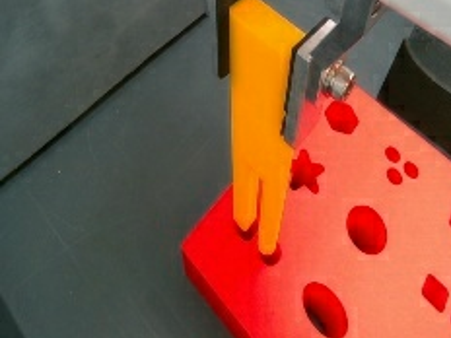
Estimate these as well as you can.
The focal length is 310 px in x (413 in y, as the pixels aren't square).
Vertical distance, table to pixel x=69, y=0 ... 7.2 cm.
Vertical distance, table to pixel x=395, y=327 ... 4.9 cm.
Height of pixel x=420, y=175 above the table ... 4.9 cm.
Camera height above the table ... 28.4 cm.
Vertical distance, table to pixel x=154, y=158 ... 0.0 cm.
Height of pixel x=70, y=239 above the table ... 0.0 cm.
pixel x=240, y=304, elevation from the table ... 4.8 cm.
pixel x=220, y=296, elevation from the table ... 4.8 cm.
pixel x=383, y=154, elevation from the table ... 4.9 cm.
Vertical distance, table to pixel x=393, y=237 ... 4.9 cm.
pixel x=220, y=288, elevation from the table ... 4.8 cm.
